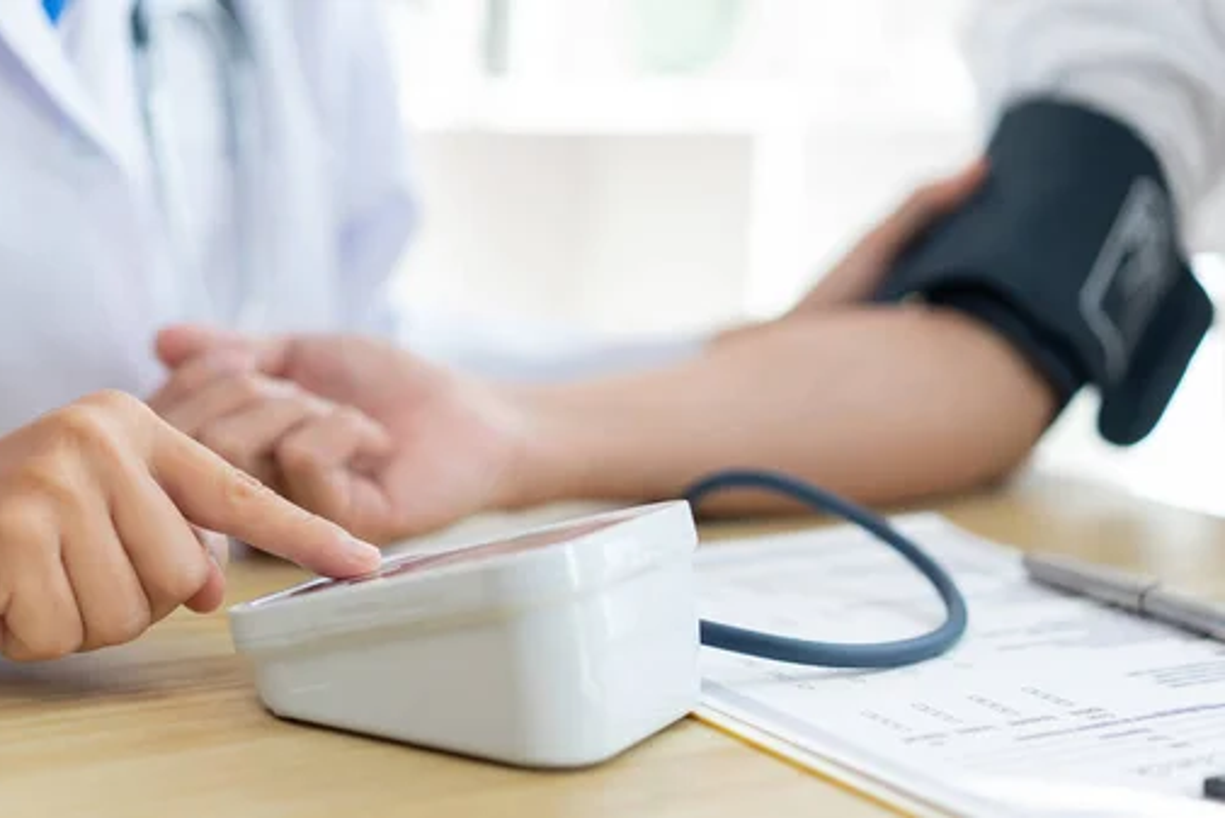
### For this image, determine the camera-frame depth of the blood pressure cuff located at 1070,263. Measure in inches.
43.0 in

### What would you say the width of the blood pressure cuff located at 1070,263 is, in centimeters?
14.0 cm

